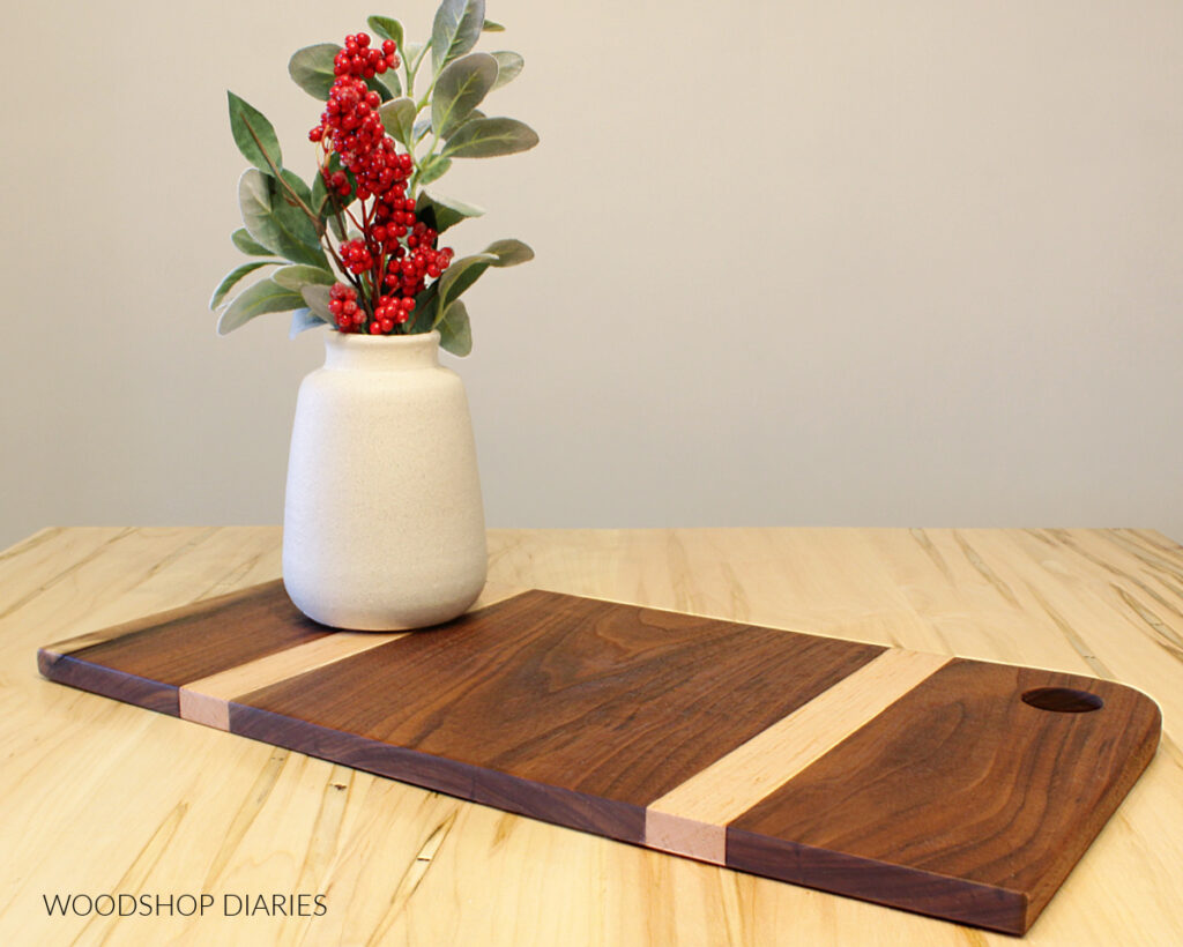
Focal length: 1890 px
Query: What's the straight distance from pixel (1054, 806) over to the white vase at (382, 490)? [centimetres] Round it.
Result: 45 cm
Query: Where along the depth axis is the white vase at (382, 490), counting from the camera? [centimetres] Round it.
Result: 115 cm
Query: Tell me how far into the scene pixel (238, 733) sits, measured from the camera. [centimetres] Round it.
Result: 103 cm
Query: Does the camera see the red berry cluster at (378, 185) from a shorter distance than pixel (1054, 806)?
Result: No
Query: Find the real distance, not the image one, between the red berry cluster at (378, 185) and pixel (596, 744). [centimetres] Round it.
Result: 38 cm
